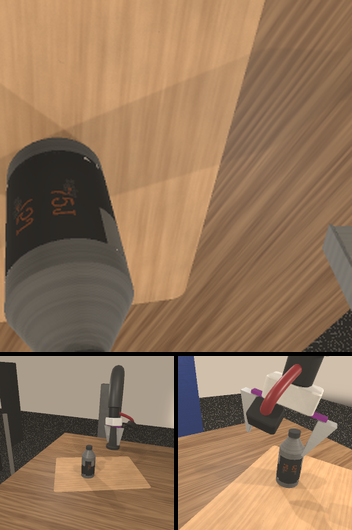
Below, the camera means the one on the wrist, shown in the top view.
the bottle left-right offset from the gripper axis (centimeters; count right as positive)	-2.9
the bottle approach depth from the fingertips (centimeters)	5.6
